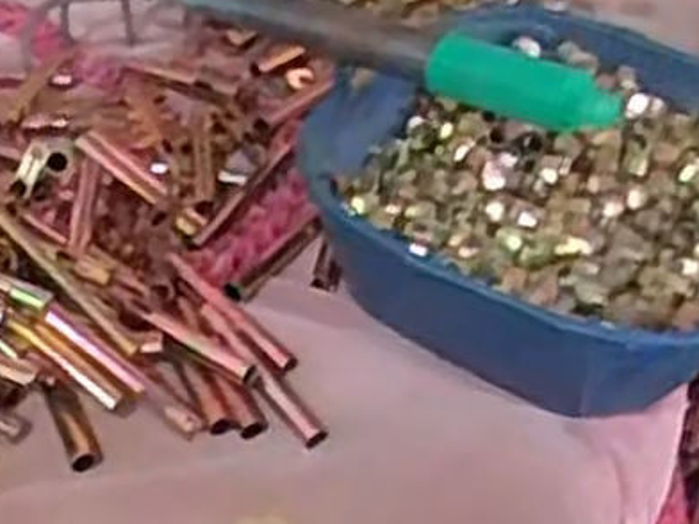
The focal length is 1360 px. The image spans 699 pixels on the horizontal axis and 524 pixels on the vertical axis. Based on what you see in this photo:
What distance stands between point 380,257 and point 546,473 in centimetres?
11.8

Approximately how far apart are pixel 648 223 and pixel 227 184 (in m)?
0.210

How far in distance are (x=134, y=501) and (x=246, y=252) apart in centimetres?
16.4

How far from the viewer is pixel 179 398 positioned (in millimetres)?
585

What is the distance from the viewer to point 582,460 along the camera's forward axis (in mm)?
608

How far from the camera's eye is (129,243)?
649 mm

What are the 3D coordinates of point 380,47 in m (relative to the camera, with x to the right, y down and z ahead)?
(0.014, -0.099, 0.640)

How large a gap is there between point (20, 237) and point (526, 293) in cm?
22.3

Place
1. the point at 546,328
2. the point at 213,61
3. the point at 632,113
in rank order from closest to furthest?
1. the point at 546,328
2. the point at 632,113
3. the point at 213,61

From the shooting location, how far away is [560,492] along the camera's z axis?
1.948 ft

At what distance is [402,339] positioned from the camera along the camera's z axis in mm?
631

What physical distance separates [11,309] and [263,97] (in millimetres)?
255

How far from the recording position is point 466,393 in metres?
0.619

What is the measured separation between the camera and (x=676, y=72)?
70.8 cm

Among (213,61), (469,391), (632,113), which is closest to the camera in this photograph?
(469,391)

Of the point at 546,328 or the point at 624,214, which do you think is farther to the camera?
the point at 624,214

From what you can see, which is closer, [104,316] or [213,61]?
[104,316]

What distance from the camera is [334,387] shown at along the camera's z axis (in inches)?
23.94

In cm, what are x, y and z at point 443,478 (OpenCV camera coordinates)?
(4.0, 9.3, 58.7)

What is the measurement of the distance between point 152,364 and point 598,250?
0.210 metres

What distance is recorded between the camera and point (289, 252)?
0.685 m

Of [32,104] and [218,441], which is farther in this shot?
[32,104]

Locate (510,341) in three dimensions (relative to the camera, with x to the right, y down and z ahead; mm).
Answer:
(67, 33, 581)
